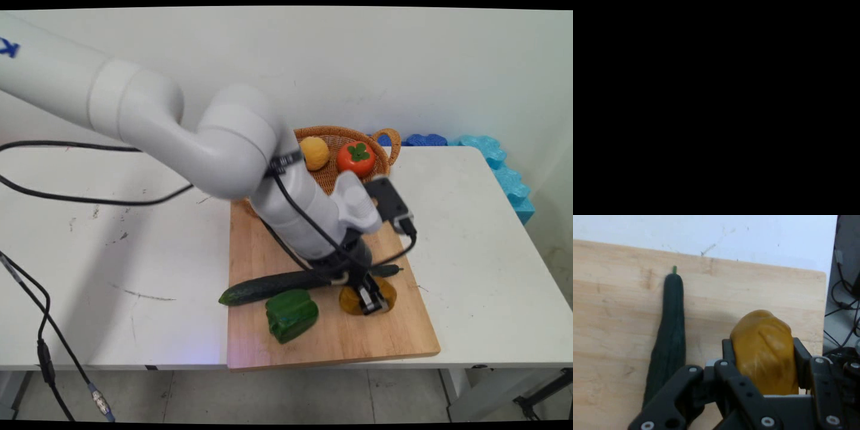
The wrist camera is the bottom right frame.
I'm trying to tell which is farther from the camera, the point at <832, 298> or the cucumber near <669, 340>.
the point at <832, 298>
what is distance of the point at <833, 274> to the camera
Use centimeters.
96 centimeters
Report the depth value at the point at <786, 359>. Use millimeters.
173 millimeters
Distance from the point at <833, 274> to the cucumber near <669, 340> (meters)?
0.85 meters
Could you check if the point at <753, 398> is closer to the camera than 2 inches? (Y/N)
N
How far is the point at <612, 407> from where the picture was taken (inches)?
10 inches
